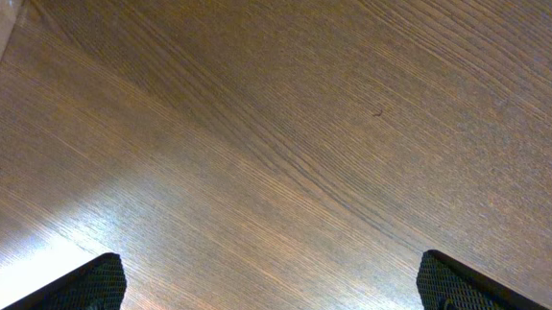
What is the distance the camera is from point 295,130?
31.0cm

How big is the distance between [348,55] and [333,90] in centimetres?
3.5

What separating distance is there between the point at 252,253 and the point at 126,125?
0.192 metres

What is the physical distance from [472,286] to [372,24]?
0.266 metres

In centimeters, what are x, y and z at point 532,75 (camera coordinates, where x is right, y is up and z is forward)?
(22.9, 7.1, 27.8)

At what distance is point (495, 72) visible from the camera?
28.1cm

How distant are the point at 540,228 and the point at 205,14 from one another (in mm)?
383

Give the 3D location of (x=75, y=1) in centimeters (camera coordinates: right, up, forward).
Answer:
(-20.4, 15.6, 31.4)

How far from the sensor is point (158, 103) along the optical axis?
0.321 metres

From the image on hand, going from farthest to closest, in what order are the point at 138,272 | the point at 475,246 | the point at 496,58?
1. the point at 138,272
2. the point at 475,246
3. the point at 496,58

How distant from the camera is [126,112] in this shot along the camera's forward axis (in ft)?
1.072

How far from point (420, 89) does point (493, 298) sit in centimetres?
25.9

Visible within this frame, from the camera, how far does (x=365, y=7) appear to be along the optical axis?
0.934 ft

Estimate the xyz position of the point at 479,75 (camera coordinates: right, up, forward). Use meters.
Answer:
(0.185, 0.072, 0.283)

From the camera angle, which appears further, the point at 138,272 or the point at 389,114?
the point at 138,272

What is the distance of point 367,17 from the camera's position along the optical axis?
11.25 inches

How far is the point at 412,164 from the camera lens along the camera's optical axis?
0.991ft

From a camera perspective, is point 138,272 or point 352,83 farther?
point 138,272

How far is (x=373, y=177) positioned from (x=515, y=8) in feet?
0.625

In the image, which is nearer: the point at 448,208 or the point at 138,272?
the point at 448,208

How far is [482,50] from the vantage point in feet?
0.916

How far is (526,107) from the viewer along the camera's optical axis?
28.3cm

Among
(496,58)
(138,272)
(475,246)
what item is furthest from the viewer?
(138,272)
